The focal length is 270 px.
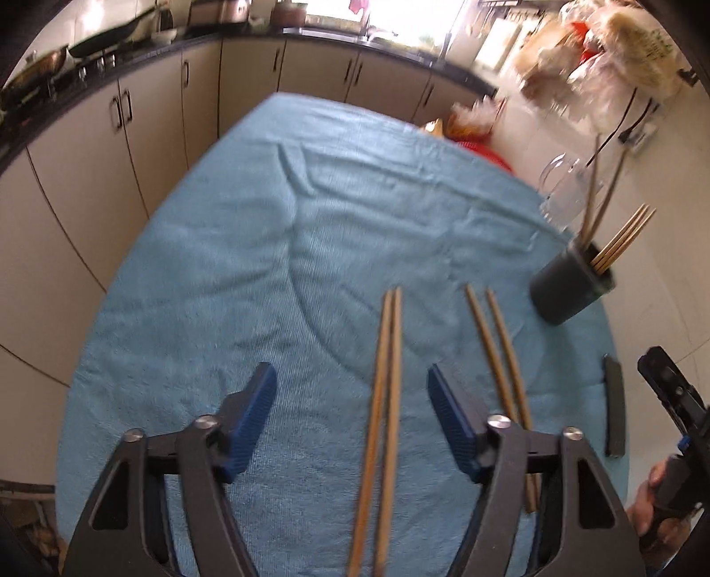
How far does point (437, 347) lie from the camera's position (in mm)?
216

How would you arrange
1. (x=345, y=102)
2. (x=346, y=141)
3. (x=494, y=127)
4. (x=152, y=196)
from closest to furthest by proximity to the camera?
(x=346, y=141), (x=152, y=196), (x=494, y=127), (x=345, y=102)

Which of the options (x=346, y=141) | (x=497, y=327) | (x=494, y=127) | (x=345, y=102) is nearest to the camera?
(x=497, y=327)

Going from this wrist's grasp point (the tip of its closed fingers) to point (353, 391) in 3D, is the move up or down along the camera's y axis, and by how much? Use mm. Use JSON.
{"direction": "down", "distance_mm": 31}

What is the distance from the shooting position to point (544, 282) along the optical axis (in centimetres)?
27.1

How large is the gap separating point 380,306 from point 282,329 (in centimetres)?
8.0

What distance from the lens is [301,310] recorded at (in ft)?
0.66

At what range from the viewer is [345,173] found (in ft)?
1.01

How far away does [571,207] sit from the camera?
402 millimetres

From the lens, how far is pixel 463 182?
1.271 feet

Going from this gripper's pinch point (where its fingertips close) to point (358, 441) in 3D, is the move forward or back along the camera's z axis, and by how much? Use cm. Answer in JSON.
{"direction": "forward", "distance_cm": 3.0}

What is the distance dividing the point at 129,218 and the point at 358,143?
98.1cm

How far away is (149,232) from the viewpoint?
191 millimetres

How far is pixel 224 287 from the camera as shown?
19.0cm

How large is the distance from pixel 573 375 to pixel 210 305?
15.63 inches

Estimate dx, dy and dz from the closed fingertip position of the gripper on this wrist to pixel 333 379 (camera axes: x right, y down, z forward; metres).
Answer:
(-0.013, 0.022, 0.049)

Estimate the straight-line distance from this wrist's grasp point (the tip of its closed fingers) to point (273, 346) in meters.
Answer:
0.07

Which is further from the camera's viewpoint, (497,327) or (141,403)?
(497,327)

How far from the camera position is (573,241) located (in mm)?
230

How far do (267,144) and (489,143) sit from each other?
3.849 feet

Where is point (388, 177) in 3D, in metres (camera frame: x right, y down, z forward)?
(0.046, -0.154, 0.328)

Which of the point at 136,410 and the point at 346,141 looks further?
the point at 346,141

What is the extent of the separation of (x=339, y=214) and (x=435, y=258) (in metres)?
0.11

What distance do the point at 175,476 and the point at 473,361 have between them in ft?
0.80

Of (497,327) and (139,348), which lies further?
(497,327)

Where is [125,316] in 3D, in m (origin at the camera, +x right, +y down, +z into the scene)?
(-0.170, 0.016, 0.151)

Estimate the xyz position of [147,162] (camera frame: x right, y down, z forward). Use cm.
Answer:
(-82.5, -53.7, 76.4)
